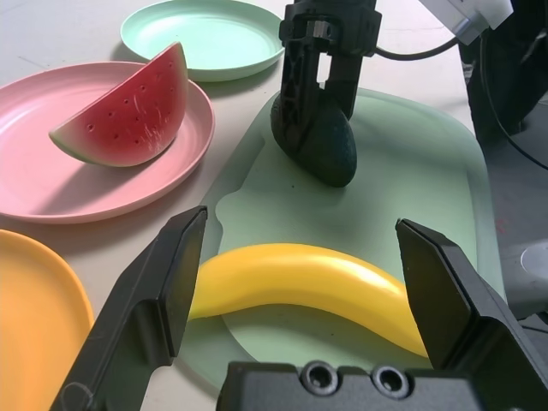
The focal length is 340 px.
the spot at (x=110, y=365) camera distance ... 65 mm.
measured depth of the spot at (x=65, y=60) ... 369 mm.
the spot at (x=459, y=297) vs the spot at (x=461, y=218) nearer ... The spot at (x=459, y=297).
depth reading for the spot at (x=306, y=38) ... 225 mm.
